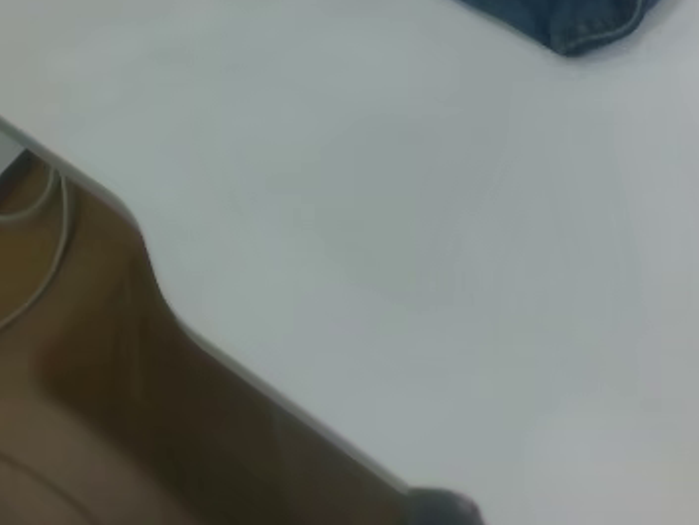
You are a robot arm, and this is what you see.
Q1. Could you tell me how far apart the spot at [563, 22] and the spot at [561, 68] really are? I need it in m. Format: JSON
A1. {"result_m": 0.017}

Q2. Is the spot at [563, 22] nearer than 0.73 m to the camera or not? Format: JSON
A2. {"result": true}

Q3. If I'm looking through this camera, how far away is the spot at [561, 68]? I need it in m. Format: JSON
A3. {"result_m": 0.460}

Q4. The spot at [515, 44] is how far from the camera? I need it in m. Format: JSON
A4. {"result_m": 0.466}

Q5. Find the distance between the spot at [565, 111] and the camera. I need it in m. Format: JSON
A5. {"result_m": 0.452}

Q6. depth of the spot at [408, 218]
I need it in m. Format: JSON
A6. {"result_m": 0.440}

